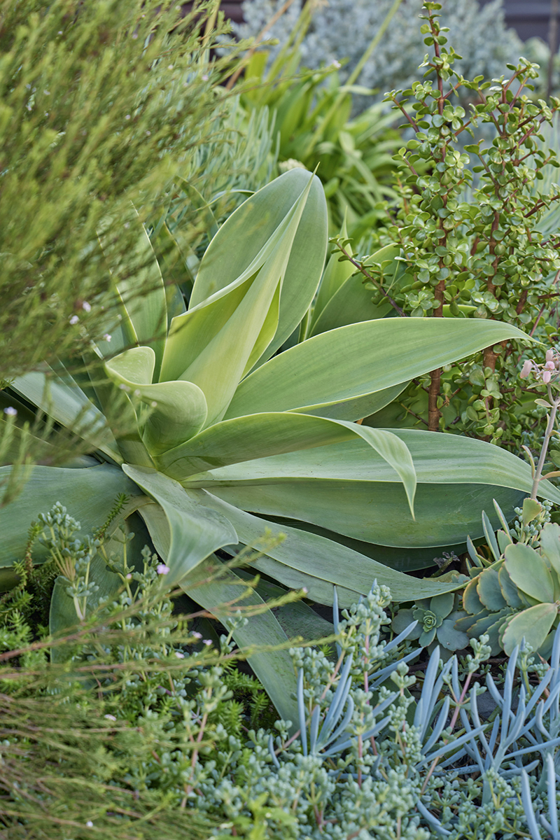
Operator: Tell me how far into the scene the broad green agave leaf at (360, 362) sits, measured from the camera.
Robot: About 143 centimetres from the camera.
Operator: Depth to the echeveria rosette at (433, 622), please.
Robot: Roughly 132 centimetres from the viewpoint.
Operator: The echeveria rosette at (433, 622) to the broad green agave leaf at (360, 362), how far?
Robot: The distance is about 36 centimetres.
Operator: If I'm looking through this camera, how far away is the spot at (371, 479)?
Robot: 138 centimetres from the camera.
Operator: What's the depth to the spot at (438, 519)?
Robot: That's 143 centimetres.
